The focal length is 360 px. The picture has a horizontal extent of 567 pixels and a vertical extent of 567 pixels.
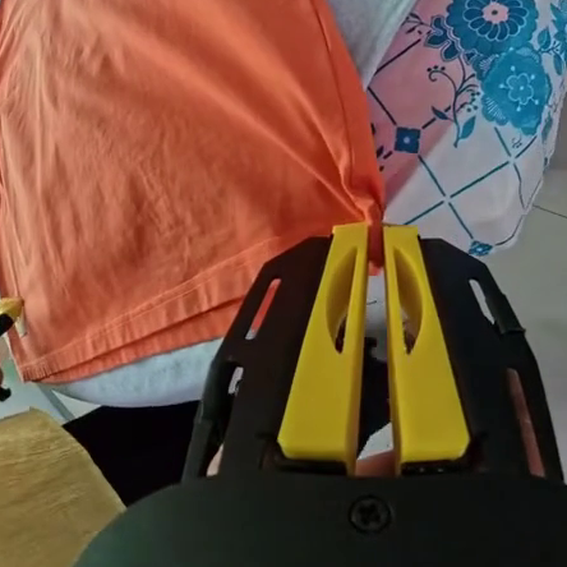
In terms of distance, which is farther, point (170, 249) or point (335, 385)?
point (170, 249)

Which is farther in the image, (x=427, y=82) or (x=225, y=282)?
(x=225, y=282)

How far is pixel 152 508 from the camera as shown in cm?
5.4

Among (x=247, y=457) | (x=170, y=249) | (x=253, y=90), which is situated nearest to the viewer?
(x=247, y=457)

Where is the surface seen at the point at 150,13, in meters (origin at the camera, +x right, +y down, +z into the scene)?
(-0.126, -0.214, 0.240)

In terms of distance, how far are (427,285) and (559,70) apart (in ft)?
0.557

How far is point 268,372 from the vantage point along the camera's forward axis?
0.253 feet

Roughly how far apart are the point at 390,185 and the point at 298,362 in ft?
0.430

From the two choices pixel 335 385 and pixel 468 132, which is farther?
pixel 468 132

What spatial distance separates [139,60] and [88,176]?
113 mm

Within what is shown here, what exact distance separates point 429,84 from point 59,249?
37.6 centimetres

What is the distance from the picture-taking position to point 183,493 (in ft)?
0.183

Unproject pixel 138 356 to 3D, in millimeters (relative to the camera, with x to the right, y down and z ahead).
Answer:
(-130, 65, 309)

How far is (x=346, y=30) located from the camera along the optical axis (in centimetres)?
16.8

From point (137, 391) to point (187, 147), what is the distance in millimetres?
227

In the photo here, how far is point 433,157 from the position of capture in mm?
163

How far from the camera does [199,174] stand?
0.766ft

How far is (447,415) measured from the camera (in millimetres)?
62

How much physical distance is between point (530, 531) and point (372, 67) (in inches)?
7.92

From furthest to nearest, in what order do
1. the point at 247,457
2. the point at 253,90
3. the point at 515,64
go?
the point at 253,90
the point at 515,64
the point at 247,457

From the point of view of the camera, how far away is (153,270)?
27.2cm

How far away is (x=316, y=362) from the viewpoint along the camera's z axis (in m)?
0.077

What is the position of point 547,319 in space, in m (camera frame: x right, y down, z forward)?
(0.741, 0.125, 0.826)
